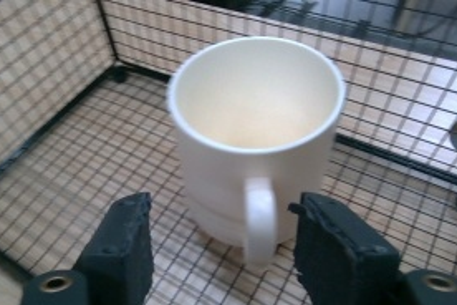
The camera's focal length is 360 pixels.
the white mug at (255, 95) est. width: 7.1 cm
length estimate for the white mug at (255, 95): 10.9 cm
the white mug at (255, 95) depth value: 20.5 cm
